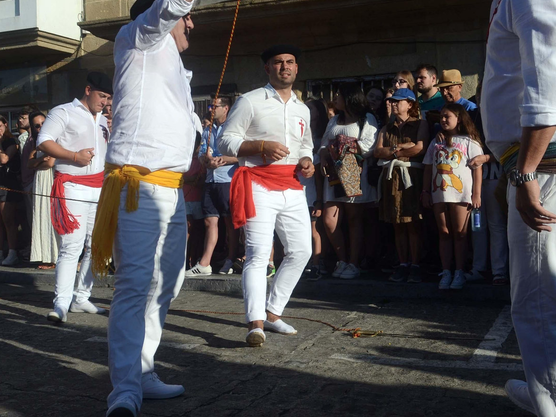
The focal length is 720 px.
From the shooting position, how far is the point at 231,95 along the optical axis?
12.6 meters

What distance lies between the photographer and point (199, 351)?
506 cm

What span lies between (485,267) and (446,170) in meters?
1.14

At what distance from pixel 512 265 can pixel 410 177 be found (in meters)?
4.57

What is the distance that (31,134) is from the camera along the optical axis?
10.5 metres

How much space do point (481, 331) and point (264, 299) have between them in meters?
1.67

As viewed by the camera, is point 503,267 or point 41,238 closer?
point 503,267

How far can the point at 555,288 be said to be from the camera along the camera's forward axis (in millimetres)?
2806

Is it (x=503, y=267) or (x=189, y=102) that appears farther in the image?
(x=503, y=267)

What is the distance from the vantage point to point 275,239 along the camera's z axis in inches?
363

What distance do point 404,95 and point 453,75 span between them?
81 cm

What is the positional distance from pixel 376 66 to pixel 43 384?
866cm

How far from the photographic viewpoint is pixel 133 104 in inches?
149

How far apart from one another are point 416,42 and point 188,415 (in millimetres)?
8979

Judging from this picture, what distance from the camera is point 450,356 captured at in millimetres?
4723

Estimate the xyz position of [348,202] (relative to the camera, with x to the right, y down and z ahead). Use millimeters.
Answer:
(774, -72, 7938)

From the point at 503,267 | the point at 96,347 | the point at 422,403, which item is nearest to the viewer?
the point at 422,403

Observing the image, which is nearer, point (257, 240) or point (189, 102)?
point (189, 102)

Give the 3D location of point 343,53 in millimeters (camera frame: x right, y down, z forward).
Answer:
(1090, -2587, 11923)

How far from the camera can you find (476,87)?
1107cm

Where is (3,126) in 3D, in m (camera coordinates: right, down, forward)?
(-4.15, -1.24, 10.86)

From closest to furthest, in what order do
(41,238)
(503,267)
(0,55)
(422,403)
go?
1. (422,403)
2. (503,267)
3. (41,238)
4. (0,55)

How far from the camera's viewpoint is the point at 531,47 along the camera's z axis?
8.78 feet
